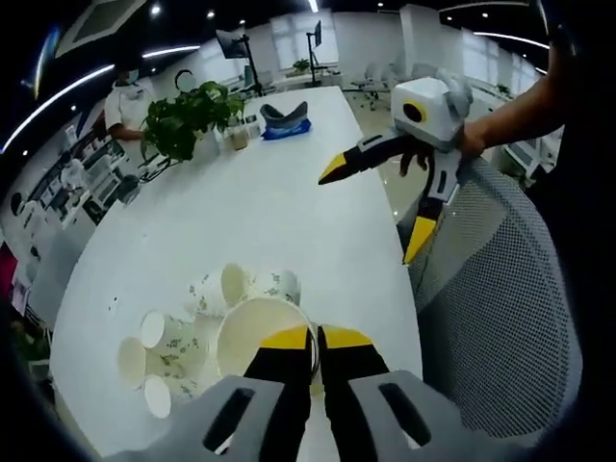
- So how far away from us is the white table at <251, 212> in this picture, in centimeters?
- 40.4 centimeters or so.
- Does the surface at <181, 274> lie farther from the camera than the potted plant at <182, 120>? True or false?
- false
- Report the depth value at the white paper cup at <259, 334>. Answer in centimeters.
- Its depth is about 12.3 centimeters.
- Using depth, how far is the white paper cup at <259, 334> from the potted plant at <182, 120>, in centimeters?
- Best guess: 64.2 centimeters.
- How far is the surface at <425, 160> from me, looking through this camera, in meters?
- It's roughly 0.238 meters from the lens.
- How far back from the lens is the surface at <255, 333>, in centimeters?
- The depth is 12.2 centimeters.
